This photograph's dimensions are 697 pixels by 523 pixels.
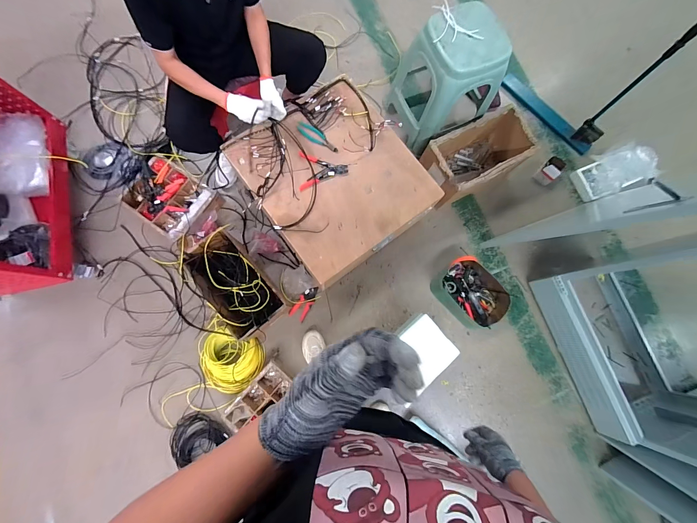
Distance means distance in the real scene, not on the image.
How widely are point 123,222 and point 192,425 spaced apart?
2.989 ft

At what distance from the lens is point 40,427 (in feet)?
3.890

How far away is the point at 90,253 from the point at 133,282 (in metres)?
0.223

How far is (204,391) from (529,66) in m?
2.450

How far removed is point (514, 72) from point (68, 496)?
2797 millimetres

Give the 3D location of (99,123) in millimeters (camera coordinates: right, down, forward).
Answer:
(-1176, -650, 1410)

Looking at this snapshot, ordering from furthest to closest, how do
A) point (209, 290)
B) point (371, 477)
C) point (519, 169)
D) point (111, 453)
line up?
point (519, 169) → point (111, 453) → point (209, 290) → point (371, 477)

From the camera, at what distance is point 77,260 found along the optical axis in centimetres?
126.7

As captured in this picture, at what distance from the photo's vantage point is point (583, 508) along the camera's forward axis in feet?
4.174

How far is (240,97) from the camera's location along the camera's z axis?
1025mm

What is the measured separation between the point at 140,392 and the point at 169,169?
3.130ft

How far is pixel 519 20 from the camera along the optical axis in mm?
1759

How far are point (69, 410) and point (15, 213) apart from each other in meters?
0.815

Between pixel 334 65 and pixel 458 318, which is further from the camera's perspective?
pixel 334 65

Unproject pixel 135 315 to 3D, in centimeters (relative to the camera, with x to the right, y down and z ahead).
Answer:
(-91.1, 23.2, 127.4)

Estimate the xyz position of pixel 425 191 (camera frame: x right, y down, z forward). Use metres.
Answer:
(0.299, -0.273, 1.167)

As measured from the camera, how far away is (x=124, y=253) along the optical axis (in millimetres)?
1332

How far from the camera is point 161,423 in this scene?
4.021ft

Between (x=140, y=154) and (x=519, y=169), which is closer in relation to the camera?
(x=140, y=154)

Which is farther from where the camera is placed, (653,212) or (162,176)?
(162,176)

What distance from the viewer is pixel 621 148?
1.440 metres

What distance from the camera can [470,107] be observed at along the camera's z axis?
1.455 metres

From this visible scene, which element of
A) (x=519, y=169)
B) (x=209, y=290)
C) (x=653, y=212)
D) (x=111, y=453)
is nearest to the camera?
(x=653, y=212)
